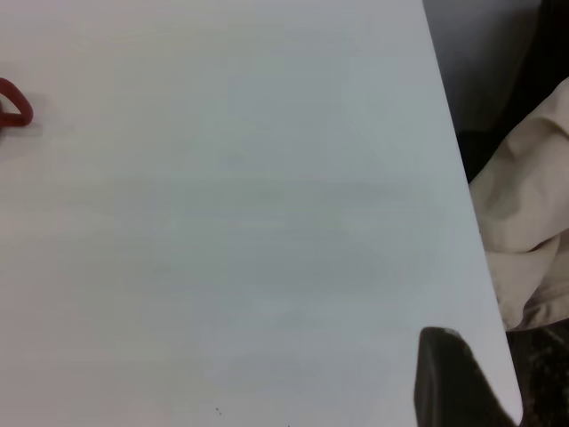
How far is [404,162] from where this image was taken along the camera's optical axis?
57.2 cm

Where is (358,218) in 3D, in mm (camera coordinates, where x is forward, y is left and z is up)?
(537, -79, 0)

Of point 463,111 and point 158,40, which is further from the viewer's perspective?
point 463,111

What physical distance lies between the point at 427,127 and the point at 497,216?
302 mm

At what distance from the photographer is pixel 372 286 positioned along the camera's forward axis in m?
0.503

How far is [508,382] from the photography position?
18.45 inches

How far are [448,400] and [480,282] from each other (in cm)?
44.9

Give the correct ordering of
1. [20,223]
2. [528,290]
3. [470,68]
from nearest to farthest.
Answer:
[20,223], [528,290], [470,68]

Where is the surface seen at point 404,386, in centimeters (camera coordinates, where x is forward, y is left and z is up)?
(46.2, -10.6, -14.3)

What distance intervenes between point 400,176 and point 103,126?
0.315m

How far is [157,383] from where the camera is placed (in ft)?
1.480

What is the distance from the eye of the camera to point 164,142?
567mm

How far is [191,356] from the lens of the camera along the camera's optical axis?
1.521 feet

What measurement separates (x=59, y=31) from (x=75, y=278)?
314 mm

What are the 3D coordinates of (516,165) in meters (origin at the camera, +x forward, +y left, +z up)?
(0.844, -0.367, 0.081)

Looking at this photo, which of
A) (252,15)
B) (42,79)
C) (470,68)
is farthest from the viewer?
(470,68)

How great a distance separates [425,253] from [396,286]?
0.047 meters

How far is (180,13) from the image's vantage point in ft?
2.158

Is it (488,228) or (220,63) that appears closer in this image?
(220,63)

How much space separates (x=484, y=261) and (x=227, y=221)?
9.87 inches

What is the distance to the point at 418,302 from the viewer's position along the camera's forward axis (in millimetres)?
499

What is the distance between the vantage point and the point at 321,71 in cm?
62.7

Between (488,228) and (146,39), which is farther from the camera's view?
(488,228)
